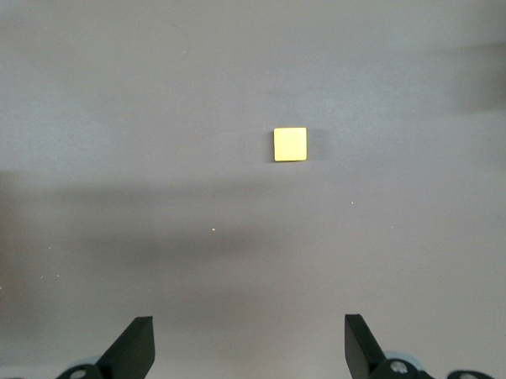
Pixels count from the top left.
[request] Figure out the three-component gripper-frame offset to the block at (291,144). In millimeters, please. Reply in plain English.
[reply] To get to the block at (291,144): 45 millimetres to the right, 110 millimetres up and 349 millimetres forward.
